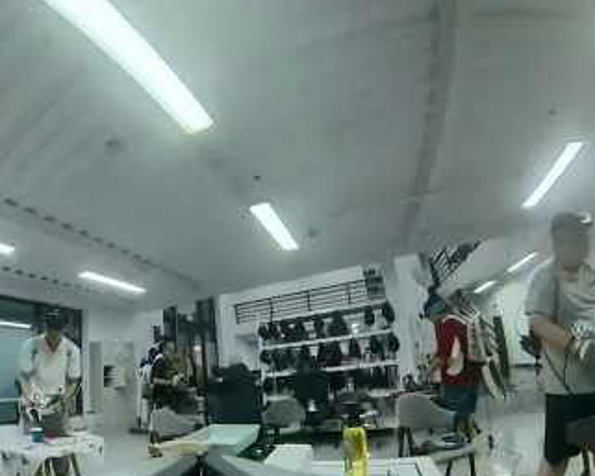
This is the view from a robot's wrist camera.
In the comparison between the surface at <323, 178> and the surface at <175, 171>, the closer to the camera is the surface at <175, 171>.
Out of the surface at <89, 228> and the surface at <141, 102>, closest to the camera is the surface at <141, 102>.
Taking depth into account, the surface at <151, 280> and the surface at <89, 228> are 1.5 metres apart.
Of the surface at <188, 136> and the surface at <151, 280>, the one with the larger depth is the surface at <151, 280>.
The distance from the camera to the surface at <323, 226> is 4.0 metres.
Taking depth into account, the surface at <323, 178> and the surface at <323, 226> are 0.9 metres apart.
